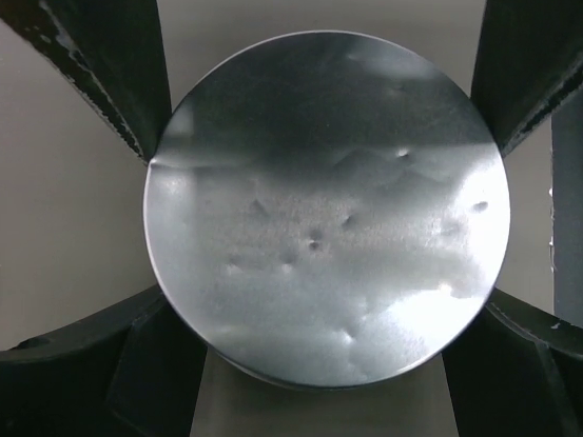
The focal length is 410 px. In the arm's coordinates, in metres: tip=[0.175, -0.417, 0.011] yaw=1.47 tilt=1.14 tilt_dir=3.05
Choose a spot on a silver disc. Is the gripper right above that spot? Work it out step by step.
Silver disc: pixel (328, 200)
Going straight down, the gripper lands at: (323, 267)
Error right in the image ≈ 0.003 m
Error up in the image ≈ 0.005 m
Image right, in the arm's axes = (cos(yaw), sin(yaw)) = (cos(1.47), sin(1.47)) = (0.101, 0.995)
Image up, in the arm's axes = (-sin(yaw), cos(yaw)) = (-0.995, 0.101)
Move = error right * image right + error up * image up = 0.003 * (0.101, 0.995) + 0.005 * (-0.995, 0.101) = (-0.005, 0.003) m
Target = tip + move = (0.175, -0.417) + (-0.005, 0.003) = (0.170, -0.414) m
Distance to move = sqrt((-0.005)^2 + 0.003^2) = 0.006 m
Lined up (within 0.02 m)? 0.006 < 0.02, so yes
